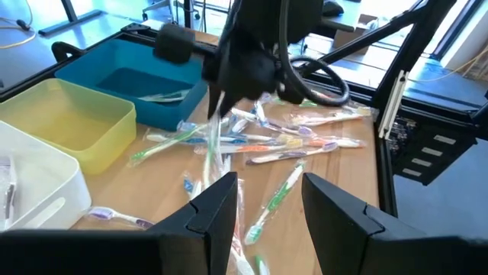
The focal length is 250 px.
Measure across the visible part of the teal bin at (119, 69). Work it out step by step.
Physical size ≈ 27.0 cm
Opposite edges: (65, 66), (201, 98)
Apparent size = √((201 − 65)² + (98 − 66)²) = 140 px
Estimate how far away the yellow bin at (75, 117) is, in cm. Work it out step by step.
Physical size ≈ 19.5 cm
Opposite edges: (30, 88), (125, 148)
Apparent size = √((125 − 30)² + (148 − 88)²) = 112 px
Distance from the camera = focal length × physical size / apparent size = 250 × 19.5 / 112 = 43.5 cm
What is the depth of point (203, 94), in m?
0.557
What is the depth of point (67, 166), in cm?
33.5
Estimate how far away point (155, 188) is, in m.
0.387
